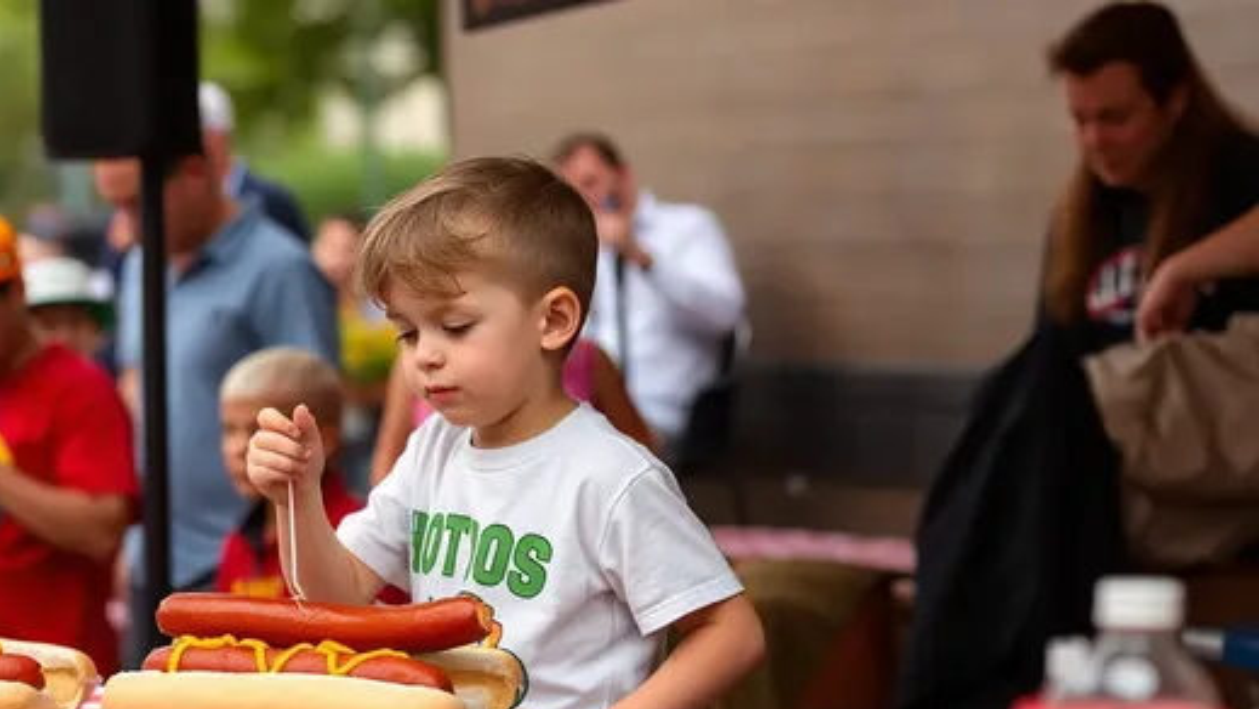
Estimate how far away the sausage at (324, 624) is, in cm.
256.4
